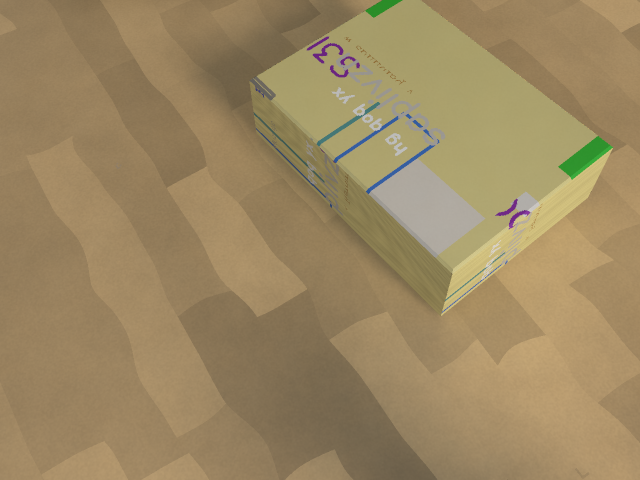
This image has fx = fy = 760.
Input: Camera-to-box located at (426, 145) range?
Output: approximately 22.3 cm
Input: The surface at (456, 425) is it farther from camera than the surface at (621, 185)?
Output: no
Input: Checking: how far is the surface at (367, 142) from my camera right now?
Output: approximately 22.4 cm
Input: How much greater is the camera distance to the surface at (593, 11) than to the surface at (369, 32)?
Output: approximately 4.2 cm
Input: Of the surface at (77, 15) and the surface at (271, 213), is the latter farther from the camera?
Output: no
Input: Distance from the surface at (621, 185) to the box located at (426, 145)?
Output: approximately 7.2 cm
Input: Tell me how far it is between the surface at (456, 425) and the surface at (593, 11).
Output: approximately 17.3 cm
